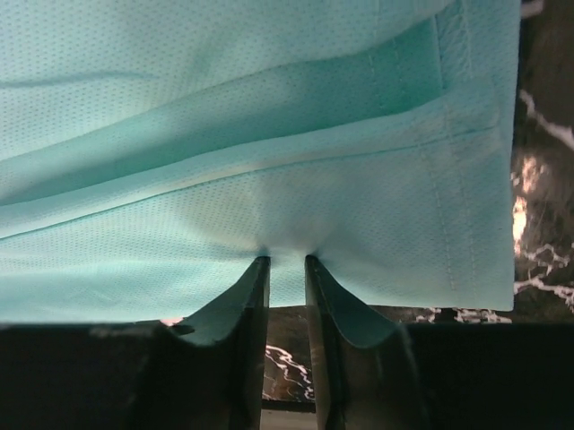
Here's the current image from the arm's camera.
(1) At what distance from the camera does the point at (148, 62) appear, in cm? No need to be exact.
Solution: Maybe 9cm.
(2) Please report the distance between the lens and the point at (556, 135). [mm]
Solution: About 91mm from the camera.
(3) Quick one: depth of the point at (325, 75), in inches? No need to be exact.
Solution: Somewhere near 3in.
